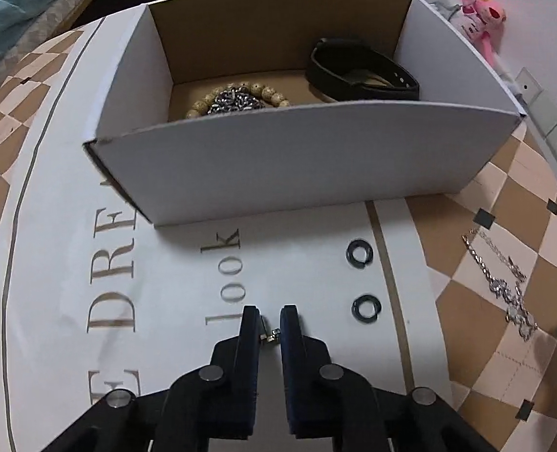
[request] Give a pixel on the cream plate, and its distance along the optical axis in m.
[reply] can't see any cream plate
[request] For this image, determine the depth of the table at column 485, row 368. Round it.
[reply] 0.12 m
[request] What is the distance between the point at column 85, row 167 and the point at column 341, row 207, measured point to point? Round it.
[reply] 0.16 m
[request] Judging by depth only, is the point at column 445, row 394 nearer to the viewer than the point at column 359, row 435?
[reply] no
